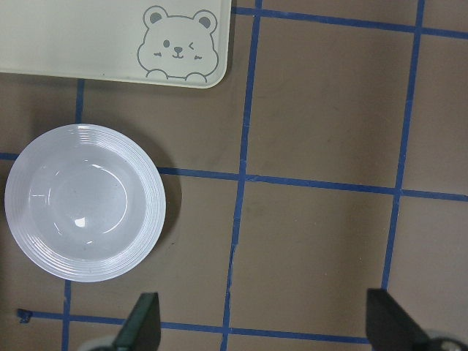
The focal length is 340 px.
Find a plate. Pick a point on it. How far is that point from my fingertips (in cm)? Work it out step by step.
Where the fingertips would meet: pixel (260, 297), depth ≈ 16.0 cm
Plate: pixel (85, 197), depth ≈ 50.2 cm
Forward = object depth - fingertip depth = 50.2 - 16.0 = 34.2 cm
Right of the fingertips ≈ -23.3 cm
Down from the fingertips ≈ -2.5 cm
Total distance = √(forward² + right² + down²) = √(34.2² + (-23.3)² + (-2.5)²) = 41.5 cm
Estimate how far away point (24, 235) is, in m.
0.480
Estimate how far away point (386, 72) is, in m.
0.501
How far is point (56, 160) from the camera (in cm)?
48.0
